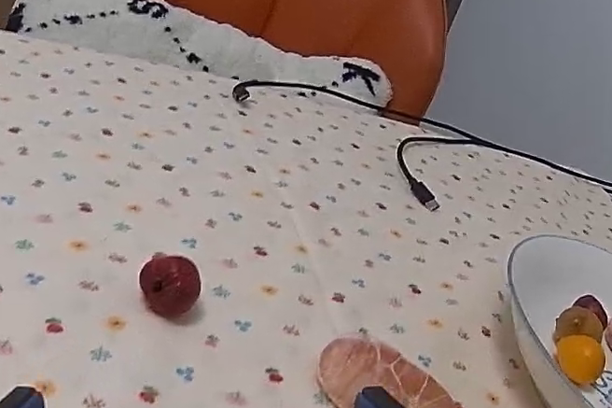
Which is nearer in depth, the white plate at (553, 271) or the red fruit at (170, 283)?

The red fruit is the nearer one.

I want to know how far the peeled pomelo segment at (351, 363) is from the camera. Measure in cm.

Looks like 26.5 cm.

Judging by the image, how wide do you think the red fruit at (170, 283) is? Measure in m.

Probably around 0.024 m.

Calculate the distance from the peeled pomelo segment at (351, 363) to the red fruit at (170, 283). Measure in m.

Close to 0.078 m.

